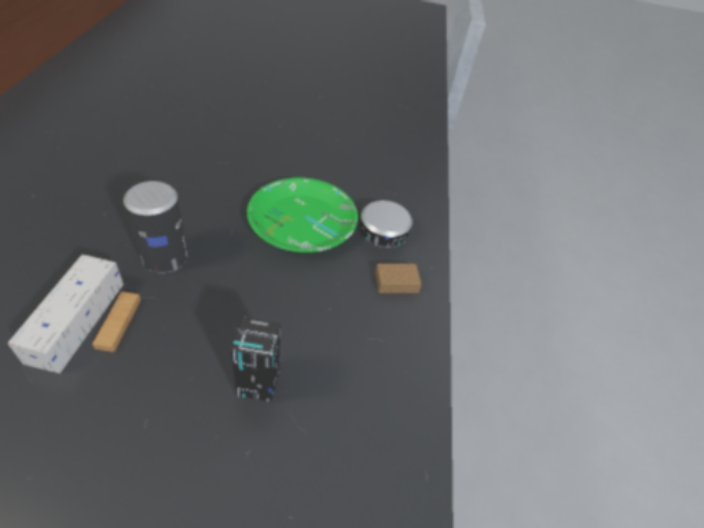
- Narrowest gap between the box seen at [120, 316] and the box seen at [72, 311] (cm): 1.2
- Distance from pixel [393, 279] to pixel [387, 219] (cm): 11.9
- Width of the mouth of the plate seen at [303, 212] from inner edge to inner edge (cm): 17.2
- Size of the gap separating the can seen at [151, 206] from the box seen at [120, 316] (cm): 4.9
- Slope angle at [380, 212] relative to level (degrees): 0
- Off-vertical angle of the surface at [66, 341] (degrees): 0
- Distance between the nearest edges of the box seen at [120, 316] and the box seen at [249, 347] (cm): 16.6
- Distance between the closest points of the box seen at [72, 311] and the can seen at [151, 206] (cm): 3.9
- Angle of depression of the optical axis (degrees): 47
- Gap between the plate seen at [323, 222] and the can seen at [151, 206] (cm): 10.1
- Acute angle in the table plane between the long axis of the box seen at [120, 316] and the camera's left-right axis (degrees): 85
